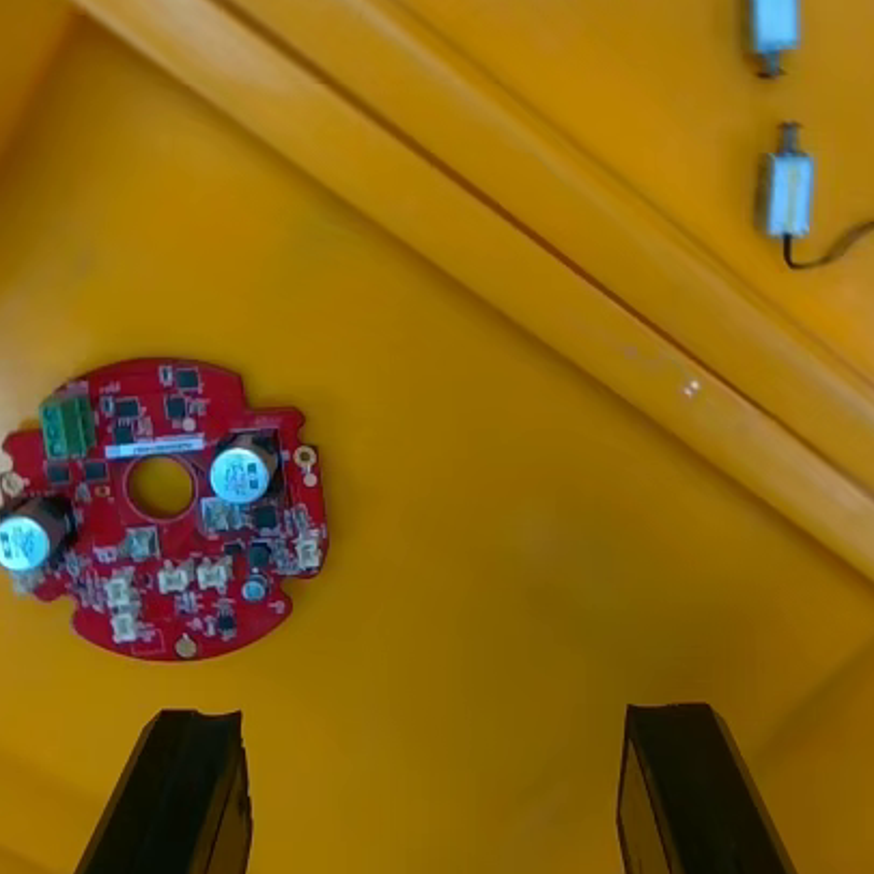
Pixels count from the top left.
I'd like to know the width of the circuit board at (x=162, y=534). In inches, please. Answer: 3.6 inches
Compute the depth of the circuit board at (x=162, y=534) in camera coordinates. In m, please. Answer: Around 0.242 metres.
